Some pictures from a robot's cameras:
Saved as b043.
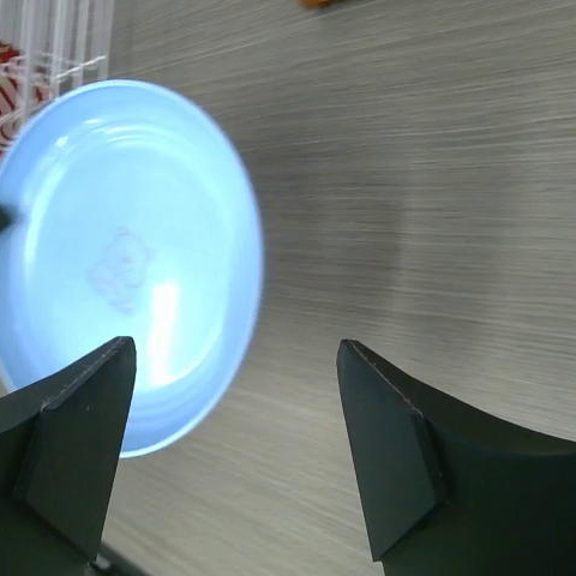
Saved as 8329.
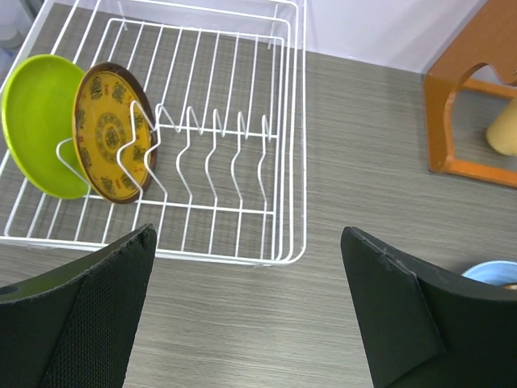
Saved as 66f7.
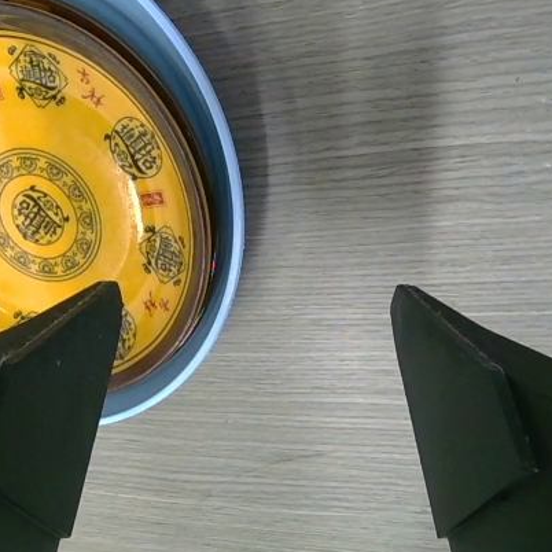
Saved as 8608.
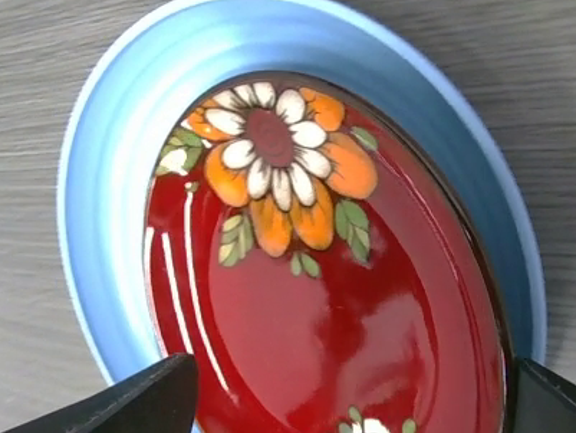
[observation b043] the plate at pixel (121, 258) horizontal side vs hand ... Left
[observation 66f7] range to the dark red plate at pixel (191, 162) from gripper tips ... 52 mm
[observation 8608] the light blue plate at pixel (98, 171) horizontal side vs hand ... Left
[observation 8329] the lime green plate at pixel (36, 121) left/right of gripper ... Left
